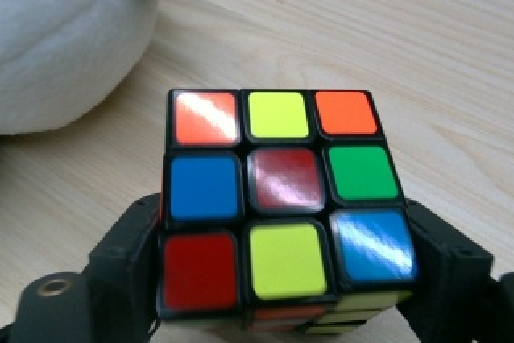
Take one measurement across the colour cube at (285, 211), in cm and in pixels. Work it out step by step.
Actual size ≈ 5.3 cm
Opposite edges: (162, 210), (405, 212)
Size in the image = √((405 - 162)² + (212 - 210)²) = 243 px
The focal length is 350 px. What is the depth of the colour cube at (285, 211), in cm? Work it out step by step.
Distance = focal length × actual size / size in the image = 350 × 5.3 / 243 = 7.6 cm
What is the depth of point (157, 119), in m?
0.163
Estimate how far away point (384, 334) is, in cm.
12.1
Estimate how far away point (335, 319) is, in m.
0.083
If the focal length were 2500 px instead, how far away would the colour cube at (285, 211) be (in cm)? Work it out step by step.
Distance = focal length × actual size / size in the image = 2500 × 5.3 / 243 = 54.5 cm
